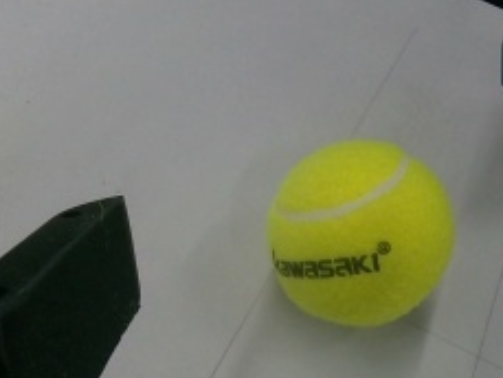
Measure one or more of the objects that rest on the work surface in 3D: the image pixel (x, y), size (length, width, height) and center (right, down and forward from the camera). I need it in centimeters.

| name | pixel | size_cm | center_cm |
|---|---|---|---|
| yellow tennis ball | [361, 231] | [5.8, 5.1, 6.5] | [3.4, 2.4, 16.7] |

